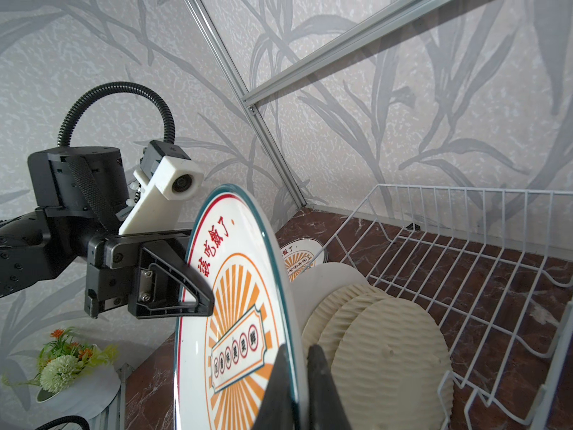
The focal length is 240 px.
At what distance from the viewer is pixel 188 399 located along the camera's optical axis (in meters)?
0.208

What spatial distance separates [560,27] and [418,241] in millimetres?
355

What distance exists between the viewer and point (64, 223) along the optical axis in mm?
259

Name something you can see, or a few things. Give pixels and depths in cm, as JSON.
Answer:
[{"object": "white plate", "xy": [328, 276], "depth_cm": 32.5}]

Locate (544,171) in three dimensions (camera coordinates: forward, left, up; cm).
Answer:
(33.6, -38.3, 6.1)

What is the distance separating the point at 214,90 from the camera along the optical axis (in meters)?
0.765

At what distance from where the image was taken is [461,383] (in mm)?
292

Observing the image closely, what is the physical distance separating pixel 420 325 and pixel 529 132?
0.301 m

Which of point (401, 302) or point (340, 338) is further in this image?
point (401, 302)

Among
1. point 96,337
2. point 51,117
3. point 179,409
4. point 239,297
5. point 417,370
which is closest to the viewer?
point 239,297

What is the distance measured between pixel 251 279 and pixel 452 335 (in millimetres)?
360

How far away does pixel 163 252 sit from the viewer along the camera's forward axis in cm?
21.7

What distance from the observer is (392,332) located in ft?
0.856

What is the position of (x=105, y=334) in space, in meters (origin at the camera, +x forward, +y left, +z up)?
(0.702, 0.506, -0.312)

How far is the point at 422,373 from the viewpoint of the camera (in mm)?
257

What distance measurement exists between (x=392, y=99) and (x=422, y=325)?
369 mm

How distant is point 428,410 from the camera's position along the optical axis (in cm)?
25.0

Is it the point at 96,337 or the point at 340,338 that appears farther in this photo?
the point at 96,337
